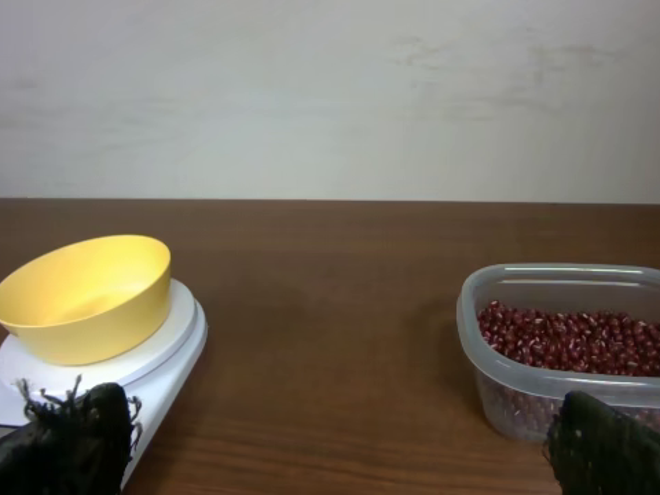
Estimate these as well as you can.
Input: Euclidean distance, fingertips → the yellow bowl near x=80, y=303?
(1) 13.6 in
(2) 19.5 in
Output: (1)
